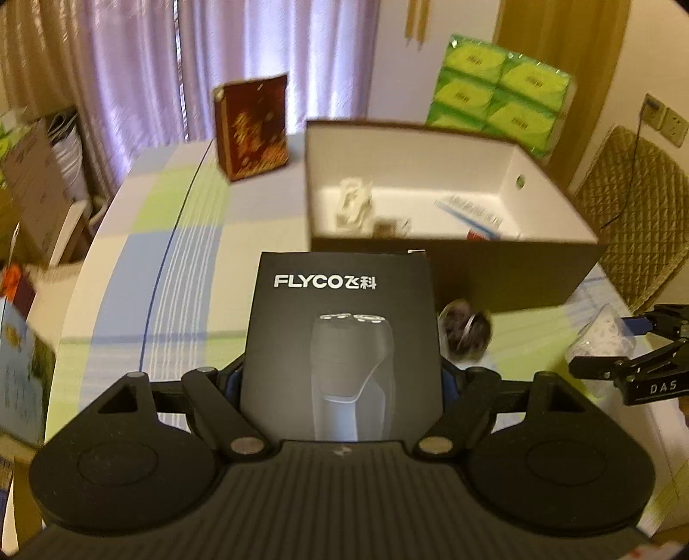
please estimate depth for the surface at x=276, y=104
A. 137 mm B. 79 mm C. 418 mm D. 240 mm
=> C.
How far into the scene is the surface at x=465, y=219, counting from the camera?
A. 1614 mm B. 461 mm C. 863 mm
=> B.
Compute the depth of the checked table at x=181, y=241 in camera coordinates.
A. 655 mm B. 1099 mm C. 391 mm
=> C.
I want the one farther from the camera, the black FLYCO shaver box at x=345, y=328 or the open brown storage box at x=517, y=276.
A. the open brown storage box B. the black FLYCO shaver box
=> A.
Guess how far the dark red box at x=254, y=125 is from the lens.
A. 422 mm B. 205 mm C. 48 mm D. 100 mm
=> A.
